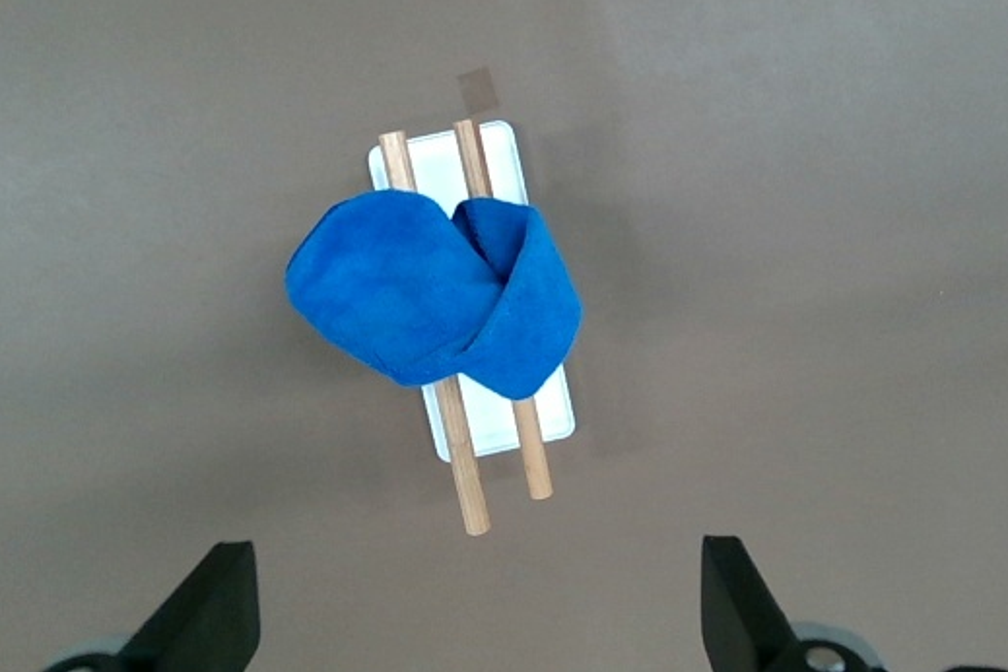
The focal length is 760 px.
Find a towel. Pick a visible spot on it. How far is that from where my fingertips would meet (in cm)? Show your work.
Where the fingertips would meet: at (483, 553), depth: about 16.4 cm
Towel: at (428, 294), depth: about 38.4 cm
Forward = object depth - fingertip depth = 38.4 - 16.4 = 22.0 cm
Right of the fingertips: about -4.2 cm
Down from the fingertips: about -4.9 cm
Distance = sqrt(forward^2 + right^2 + down^2) = sqrt(22.0^2 + (-4.2)^2 + (-4.9)^2) = 22.9 cm
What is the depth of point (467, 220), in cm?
43.9
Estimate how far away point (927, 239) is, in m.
0.573
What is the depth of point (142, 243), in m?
0.546
